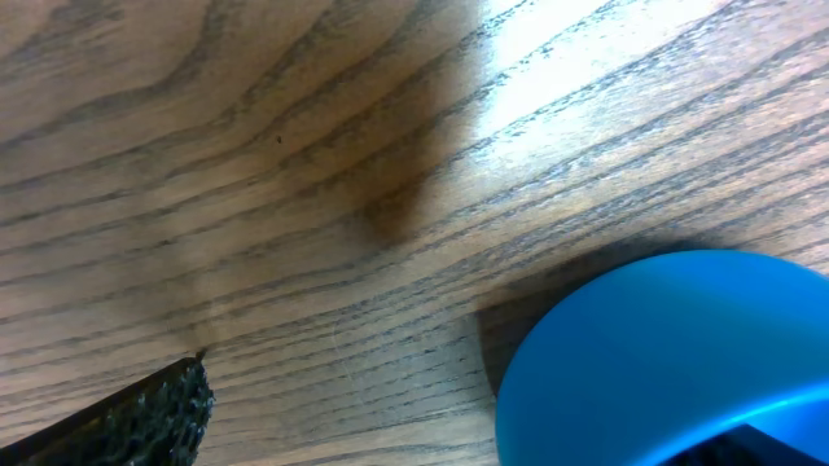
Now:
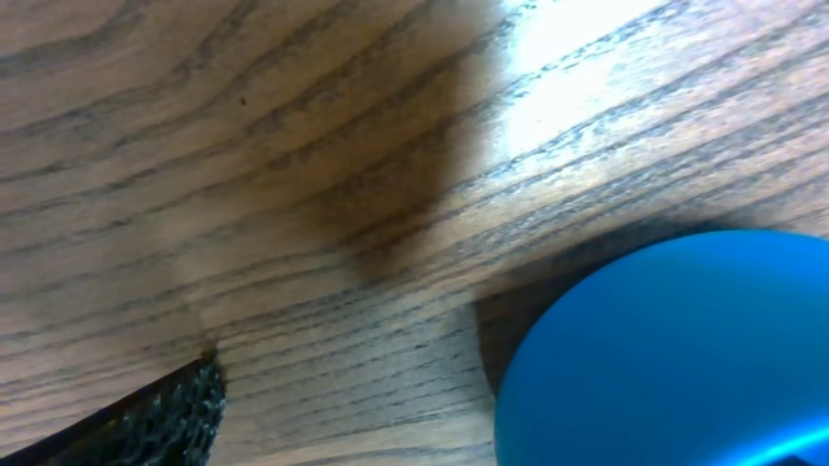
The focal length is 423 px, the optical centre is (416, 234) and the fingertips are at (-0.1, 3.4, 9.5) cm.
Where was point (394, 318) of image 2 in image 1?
[406, 326]
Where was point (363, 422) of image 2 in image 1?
[376, 420]
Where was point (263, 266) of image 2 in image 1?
[292, 279]
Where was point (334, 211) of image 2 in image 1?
[355, 232]
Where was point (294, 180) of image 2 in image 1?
[320, 206]
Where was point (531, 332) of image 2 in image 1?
[528, 337]
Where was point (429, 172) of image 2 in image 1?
[438, 199]
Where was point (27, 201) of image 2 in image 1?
[89, 223]
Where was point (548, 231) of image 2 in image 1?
[542, 249]
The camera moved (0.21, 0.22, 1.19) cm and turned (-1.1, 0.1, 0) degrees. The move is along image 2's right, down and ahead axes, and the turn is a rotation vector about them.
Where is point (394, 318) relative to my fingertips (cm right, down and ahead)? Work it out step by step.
Same point in image 1: (406, 326)
Lens distortion: small
Corrected for the turn = (406, 326) rotated by (1.1, -0.1, 0) degrees = (405, 318)
Parallax in x = 405 − 394 = 11 px
Pixels from centre = 405 − 416 = -11 px
Depth = (focal length × move right − pixels from centre × move ahead) ÷ parallax = (423 × 0.21 − (-11) × 1.19) ÷ 11 = (88.83 − (-13.09)) ÷ 11 = 101.92 ÷ 11 = 9.3 cm
Right of the camera = (x − centre x) × depth ÷ focal length = (394 − 416) × 9.3 ÷ 423 = -0.5 cm
Down from the camera = (y − centre y) × depth ÷ focal length = (318 − 234) × 9.3 ÷ 423 = 1.8 cm
Offset = (right, down, depth) − fingertips = (-0.5, 1.8, 9.3) − (-0.1, 3.4, 9.5) = (-0.4, -1.6, -0.2) cm
Between the fingers? maybe
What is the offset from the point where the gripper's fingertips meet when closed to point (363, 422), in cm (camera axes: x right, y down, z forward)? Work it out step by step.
Same point in image 1: (376, 420)
Lens distortion: small
Corrected for the turn = (376, 420) rotated by (1.1, -0.1, 0) degrees = (376, 410)
Parallax in x = 376 − 363 = 13 px
Pixels from centre = 376 − 416 = -40 px
Depth = (focal length × move right − pixels from centre × move ahead) ÷ parallax = (423 × 0.21 − (-40) × 1.19) ÷ 13 = (88.83 − (-47.6)) ÷ 13 = 136.43 ÷ 13 = 10.5 cm
Right of the camera = (x − centre x) × depth ÷ focal length = (363 − 416) × 10.5 ÷ 423 = -1.3 cm
Down from the camera = (y − centre y) × depth ÷ focal length = (422 − 234) × 10.5 ÷ 423 = 4.7 cm
Offset = (right, down, depth) − fingertips = (-1.3, 4.7, 10.5) − (-0.1, 3.4, 9.5) = (-1.2, 1.3, 1.0) cm
Between the fingers? maybe
